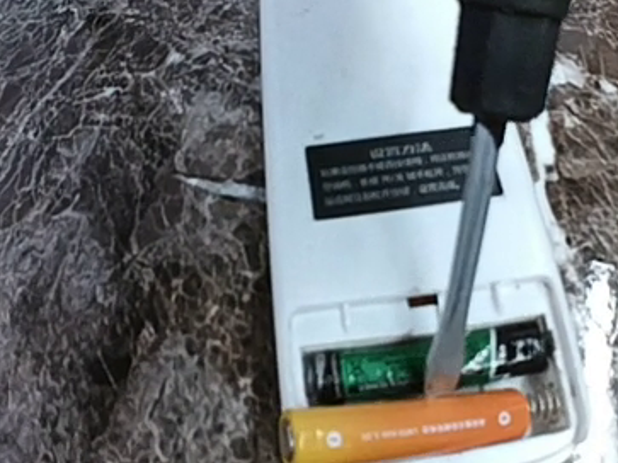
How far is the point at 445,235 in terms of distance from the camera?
105 millimetres

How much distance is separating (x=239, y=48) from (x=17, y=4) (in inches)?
3.61

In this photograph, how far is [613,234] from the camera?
4.79 inches

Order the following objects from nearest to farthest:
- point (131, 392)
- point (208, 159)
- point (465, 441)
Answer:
1. point (465, 441)
2. point (131, 392)
3. point (208, 159)

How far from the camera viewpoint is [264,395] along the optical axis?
11.2 cm

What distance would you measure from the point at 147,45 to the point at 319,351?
0.109 meters

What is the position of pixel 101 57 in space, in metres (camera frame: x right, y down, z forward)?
(-0.062, -0.051, 0.161)

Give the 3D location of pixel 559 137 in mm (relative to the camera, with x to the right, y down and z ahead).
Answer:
(62, -23, 135)

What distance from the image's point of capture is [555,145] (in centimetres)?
13.4

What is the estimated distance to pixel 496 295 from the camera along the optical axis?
10.0 centimetres

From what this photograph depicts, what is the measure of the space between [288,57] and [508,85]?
2.90 inches

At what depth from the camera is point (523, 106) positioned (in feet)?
0.219

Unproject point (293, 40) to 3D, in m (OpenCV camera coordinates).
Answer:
(-0.004, -0.045, 0.132)

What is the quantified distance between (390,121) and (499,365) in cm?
5.4

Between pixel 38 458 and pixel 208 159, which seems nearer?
pixel 38 458

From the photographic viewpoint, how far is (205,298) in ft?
0.402

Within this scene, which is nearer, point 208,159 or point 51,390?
point 51,390

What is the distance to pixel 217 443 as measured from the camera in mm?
108

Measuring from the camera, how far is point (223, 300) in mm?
122

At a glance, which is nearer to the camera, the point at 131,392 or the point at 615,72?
the point at 131,392

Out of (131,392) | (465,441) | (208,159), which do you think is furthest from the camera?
(208,159)

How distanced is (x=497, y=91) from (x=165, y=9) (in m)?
0.133

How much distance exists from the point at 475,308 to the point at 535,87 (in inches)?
1.81
